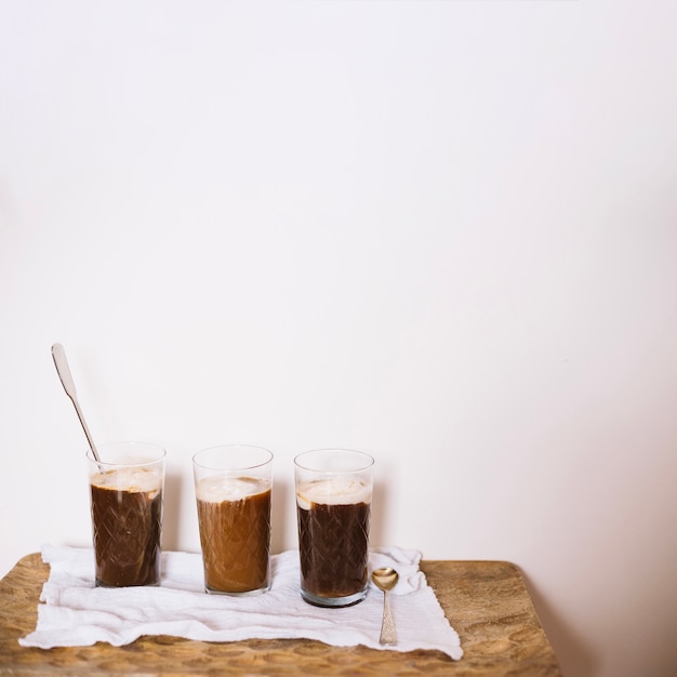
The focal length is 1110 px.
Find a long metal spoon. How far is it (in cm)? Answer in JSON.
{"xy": [71, 390], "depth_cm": 97.4}
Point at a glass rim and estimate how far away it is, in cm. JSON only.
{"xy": [233, 449], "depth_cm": 101.3}
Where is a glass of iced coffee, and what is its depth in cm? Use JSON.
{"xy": [333, 525], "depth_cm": 93.1}
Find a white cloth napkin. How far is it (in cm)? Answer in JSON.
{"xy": [230, 613], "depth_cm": 91.2}
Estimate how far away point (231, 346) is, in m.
1.022
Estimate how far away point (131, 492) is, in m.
0.943
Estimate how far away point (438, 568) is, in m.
1.022
